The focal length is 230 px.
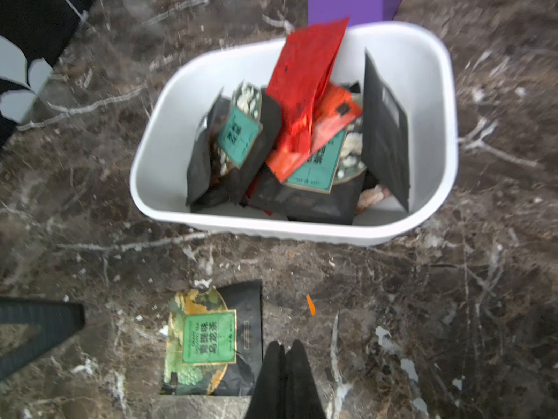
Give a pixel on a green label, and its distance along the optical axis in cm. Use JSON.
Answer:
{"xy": [211, 345], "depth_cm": 19.7}

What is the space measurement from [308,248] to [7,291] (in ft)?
1.243

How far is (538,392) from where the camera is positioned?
0.135m

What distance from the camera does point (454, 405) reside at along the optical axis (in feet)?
0.469

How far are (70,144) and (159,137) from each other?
258 millimetres

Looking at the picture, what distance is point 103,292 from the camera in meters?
0.250

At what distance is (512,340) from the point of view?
146 mm

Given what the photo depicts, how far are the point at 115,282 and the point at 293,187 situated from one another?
8.59 inches

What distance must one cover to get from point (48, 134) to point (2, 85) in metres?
0.166

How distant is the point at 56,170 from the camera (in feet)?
1.171

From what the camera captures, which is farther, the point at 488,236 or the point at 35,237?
the point at 35,237

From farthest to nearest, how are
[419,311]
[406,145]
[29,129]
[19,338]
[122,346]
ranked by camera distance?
1. [29,129]
2. [19,338]
3. [122,346]
4. [406,145]
5. [419,311]

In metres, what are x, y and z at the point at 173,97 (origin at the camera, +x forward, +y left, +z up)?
(0.239, 0.105, 0.104)

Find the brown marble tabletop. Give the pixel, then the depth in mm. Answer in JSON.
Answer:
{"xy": [494, 308], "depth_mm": 155}

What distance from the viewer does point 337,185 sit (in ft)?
0.552

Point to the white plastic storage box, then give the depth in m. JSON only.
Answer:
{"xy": [153, 156], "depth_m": 0.221}

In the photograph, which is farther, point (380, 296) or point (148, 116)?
point (148, 116)

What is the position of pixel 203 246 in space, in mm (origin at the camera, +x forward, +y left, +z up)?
(235, 76, -35)

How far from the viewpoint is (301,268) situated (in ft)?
0.659

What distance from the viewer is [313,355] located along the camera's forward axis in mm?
174
